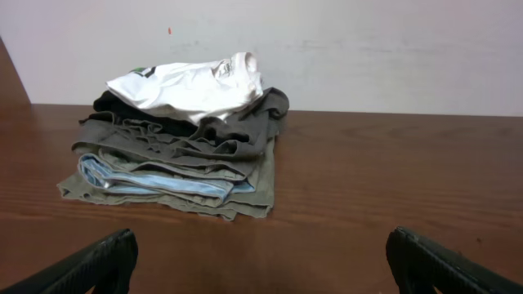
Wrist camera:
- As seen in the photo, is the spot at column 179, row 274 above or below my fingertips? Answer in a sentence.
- The spot at column 179, row 274 appears below the fingertips in the photo.
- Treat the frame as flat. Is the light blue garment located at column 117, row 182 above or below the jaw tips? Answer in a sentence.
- The light blue garment located at column 117, row 182 appears above the jaw tips in the frame.
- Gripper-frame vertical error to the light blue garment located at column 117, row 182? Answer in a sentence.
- The TCP, moving up or down in the tool frame to center on the light blue garment located at column 117, row 182, needs to go 11.2 centimetres down.
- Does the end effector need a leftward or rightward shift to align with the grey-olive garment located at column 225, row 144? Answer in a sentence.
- To reach the grey-olive garment located at column 225, row 144, the hand has to go left.
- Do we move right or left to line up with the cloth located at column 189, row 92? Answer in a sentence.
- Compared with the jaws, the cloth located at column 189, row 92 is off to the left.
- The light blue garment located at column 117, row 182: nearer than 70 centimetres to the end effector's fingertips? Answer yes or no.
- yes
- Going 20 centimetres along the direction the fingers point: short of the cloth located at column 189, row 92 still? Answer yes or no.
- yes
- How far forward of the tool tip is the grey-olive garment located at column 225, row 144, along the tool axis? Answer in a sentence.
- Along the gripper's pointing direction, the grey-olive garment located at column 225, row 144 lies ahead of the fingertips by 22.0 centimetres.
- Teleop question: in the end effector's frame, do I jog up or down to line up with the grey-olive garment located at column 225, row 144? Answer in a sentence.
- For pointing at the grey-olive garment located at column 225, row 144, the required vertical shift in the gripper frame is down.
